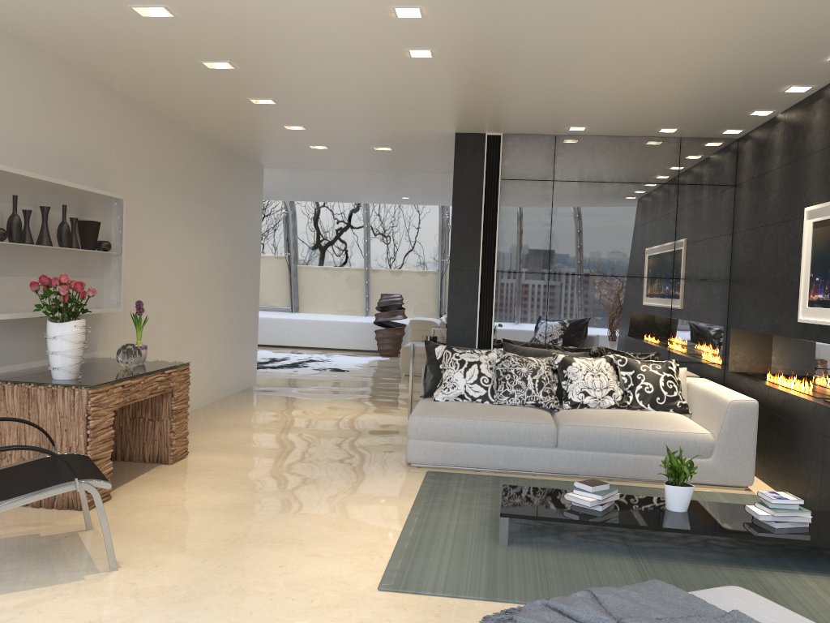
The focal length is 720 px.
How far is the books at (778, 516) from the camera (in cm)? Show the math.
Endpoints: (744, 509), (812, 518)
Real size ~ 37.9 cm
Apparent size = sqrt((812 - 744)**2 + (518 - 509)**2) = 69 px
Distance from the camera = focal length * real size / apparent size = 720 * 37.9 / 69 = 395.5 cm
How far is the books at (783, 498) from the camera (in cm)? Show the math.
Endpoints: (758, 495), (803, 499)
Real size ~ 25.4 cm
Apparent size = sqrt((803 - 758)**2 + (499 - 495)**2) = 45 px
Distance from the camera = focal length * real size / apparent size = 720 * 25.4 / 45 = 406.4 cm
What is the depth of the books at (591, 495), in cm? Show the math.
Endpoints: (563, 496), (619, 496)
Real size ~ 32.3 cm
Apparent size = 619 - 563 = 56 px
Distance from the camera = focal length * real size / apparent size = 720 * 32.3 / 56 = 415.3 cm
